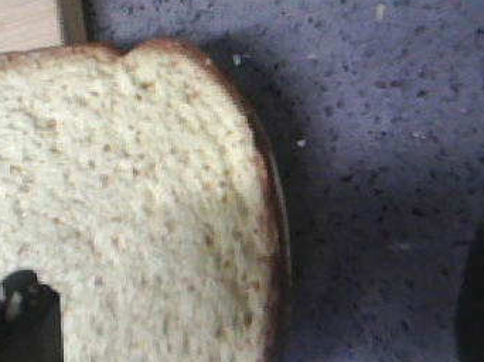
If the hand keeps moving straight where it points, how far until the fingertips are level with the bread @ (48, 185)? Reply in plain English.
Only counting the approach direction, the bread @ (48, 185) is forward of the fingertip plane by 2.9 inches.

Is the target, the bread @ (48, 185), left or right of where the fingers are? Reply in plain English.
Relative to the end effector, the bread @ (48, 185) falls on the left.

